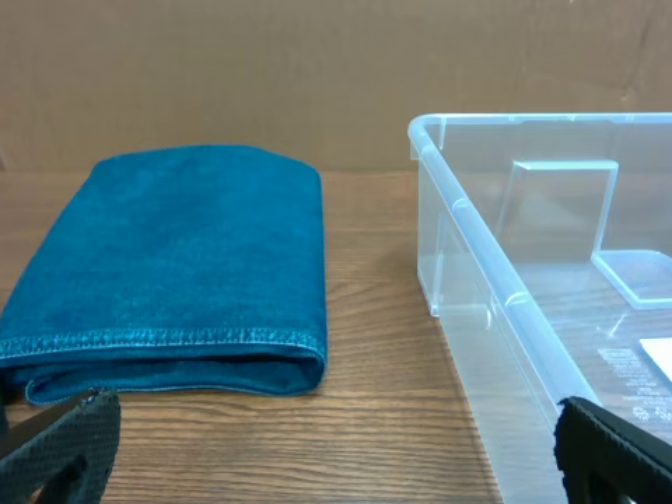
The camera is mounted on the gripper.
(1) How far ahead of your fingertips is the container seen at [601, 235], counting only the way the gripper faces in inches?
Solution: 12.3 inches.
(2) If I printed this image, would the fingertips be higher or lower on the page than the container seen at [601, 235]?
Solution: Lower.
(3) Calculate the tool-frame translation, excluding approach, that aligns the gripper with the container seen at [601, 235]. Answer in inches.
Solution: 9.6 inches to the right and 3.8 inches down.
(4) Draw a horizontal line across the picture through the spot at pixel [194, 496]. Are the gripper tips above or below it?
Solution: Above.
